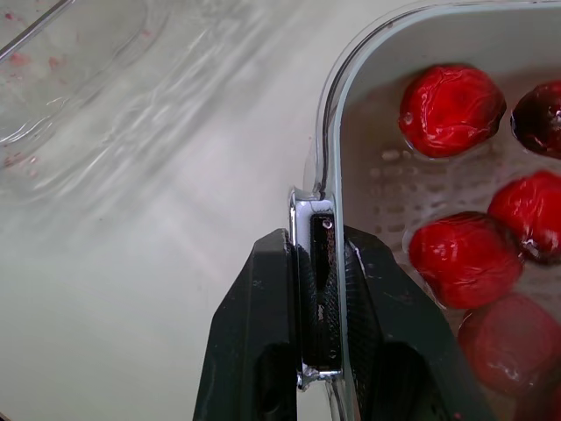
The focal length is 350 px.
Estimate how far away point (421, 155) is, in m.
0.127
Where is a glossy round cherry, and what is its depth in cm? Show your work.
Location: (452, 109)
Edges: (424, 73), (475, 145)
Apparent span = √((475 − 424)² + (145 − 73)²) = 88 px
Actual span ≈ 2.7 cm
Depth = focal length × actual span / apparent span = 350 × 2.7 / 88 = 10.7 cm
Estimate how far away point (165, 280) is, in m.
0.158
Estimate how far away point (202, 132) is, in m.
0.167
